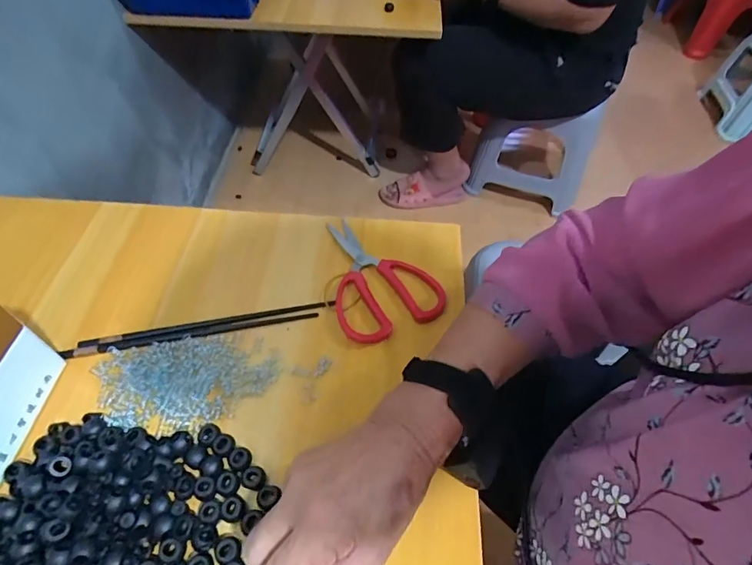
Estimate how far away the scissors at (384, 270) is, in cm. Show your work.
Opposite edges: (349, 226), (349, 338)
True span across the line of sight ≈ 11.7 cm
Span in pixels = 338 - 226 = 112 px
Focal length ≈ 440 px
Depth = focal length · true span / span in pixels = 440 · 11.7 / 112 = 46.0 cm
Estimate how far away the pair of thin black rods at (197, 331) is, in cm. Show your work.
Opposite edges: (61, 351), (334, 305)
True span across the line of sight ≈ 26.2 cm
Span in pixels = √((334 - 61)² + (351 - 305)²) = 277 px
Depth = focal length · true span / span in pixels = 440 · 26.2 / 277 = 41.6 cm
